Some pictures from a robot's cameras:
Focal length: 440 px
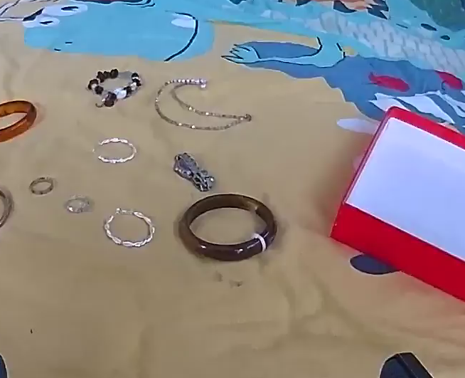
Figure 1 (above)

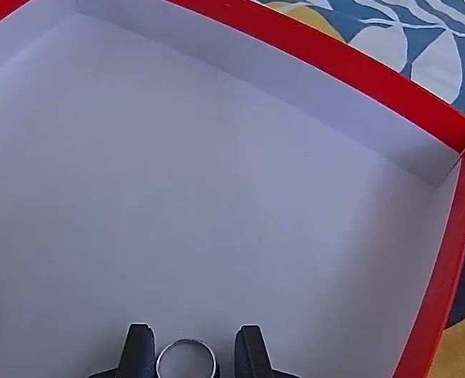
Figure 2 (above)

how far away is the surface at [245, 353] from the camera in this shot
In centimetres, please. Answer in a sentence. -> The surface at [245, 353] has a depth from the camera of 10.1 centimetres.
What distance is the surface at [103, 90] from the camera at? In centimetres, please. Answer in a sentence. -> The surface at [103, 90] lies at roughly 18.3 centimetres from the camera.
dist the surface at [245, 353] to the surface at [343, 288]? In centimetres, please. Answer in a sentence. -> The actual distance between the surface at [245, 353] and the surface at [343, 288] is close to 5.0 centimetres.
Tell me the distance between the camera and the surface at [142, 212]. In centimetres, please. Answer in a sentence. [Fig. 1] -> The distance from the camera to the surface at [142, 212] is 34.9 centimetres.
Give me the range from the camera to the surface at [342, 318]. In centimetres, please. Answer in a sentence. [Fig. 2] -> The surface at [342, 318] lies at roughly 13.0 centimetres from the camera.
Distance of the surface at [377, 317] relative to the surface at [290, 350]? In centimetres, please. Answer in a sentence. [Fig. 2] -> Taking depth into account, the surface at [290, 350] and the surface at [377, 317] are 3.1 centimetres apart.
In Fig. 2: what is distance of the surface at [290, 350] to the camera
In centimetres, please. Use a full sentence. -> The distance between the camera and the surface at [290, 350] comes out to 12.3 centimetres.
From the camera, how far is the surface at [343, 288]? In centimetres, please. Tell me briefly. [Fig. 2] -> The surface at [343, 288] sits 13.7 centimetres from the camera.
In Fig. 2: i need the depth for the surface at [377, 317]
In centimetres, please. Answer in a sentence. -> The distance between the lens and the surface at [377, 317] is 13.1 centimetres.
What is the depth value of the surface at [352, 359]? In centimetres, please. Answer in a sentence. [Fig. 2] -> From the look of it, the surface at [352, 359] is 12.2 centimetres from the camera.
